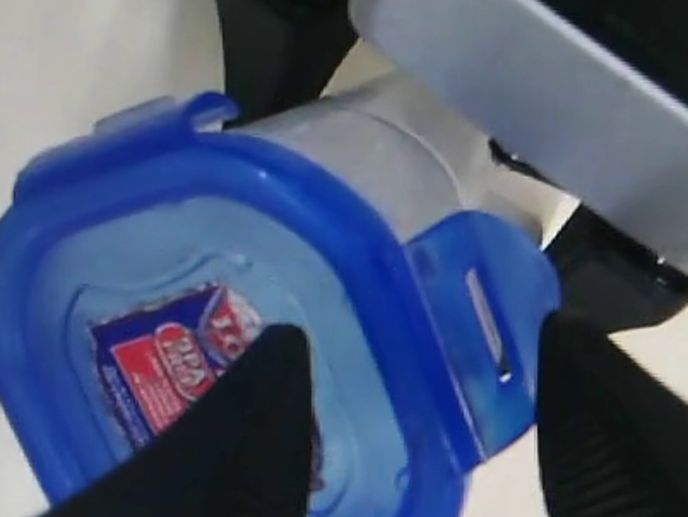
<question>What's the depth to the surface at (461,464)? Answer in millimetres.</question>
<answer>123</answer>
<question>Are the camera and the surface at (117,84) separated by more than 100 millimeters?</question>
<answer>Yes</answer>
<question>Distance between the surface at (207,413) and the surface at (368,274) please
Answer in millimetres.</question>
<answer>35</answer>
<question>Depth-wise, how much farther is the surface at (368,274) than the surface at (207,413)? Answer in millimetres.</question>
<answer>26</answer>
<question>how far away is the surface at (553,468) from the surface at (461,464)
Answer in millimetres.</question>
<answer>17</answer>
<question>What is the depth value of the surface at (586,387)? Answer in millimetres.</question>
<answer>94</answer>
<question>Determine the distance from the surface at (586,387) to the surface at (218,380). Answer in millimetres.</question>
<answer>41</answer>
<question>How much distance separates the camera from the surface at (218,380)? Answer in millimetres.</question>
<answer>98</answer>
